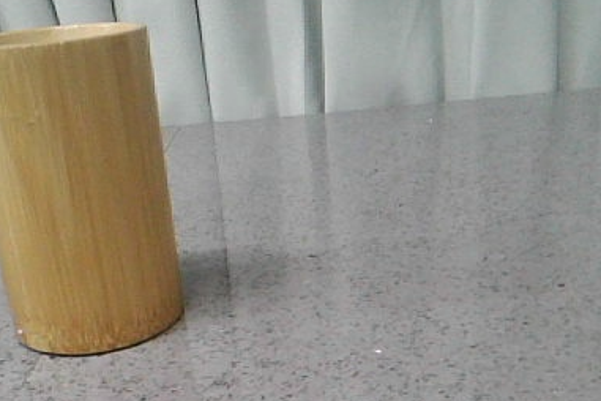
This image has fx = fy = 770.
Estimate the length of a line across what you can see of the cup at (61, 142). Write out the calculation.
Real size ~ 14.9 cm
Endpoints: (46, 28), (91, 352)
Size in the image = sqrt((91 - 46)**2 + (352 - 28)**2) = 327 px
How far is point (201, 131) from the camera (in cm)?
72.4
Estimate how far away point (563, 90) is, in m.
0.72
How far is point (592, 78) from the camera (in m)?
0.72
